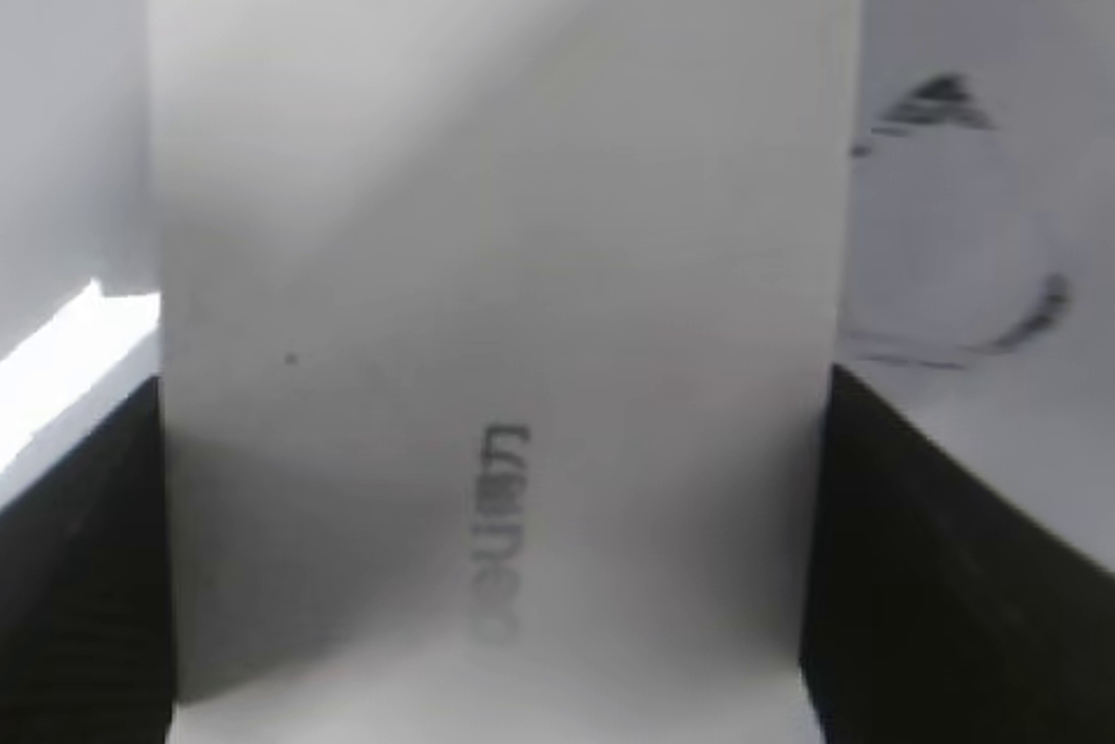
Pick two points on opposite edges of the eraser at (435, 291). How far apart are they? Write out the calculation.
Actual span ≈ 5.9 cm
Opposite edges: (163, 291), (837, 291)
Span in the image = 837 − 163 = 674 px
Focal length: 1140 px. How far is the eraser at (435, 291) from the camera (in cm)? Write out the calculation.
Distance = focal length × actual span ÷ span in the image = 1140 × 5.9 ÷ 674 = 10.0 cm
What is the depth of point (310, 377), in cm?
9.9
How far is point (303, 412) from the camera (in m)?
0.100
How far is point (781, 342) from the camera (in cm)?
10.1
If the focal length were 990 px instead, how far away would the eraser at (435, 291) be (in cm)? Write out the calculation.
Distance = focal length × actual span ÷ span in the image = 990 × 5.9 ÷ 674 = 8.7 cm
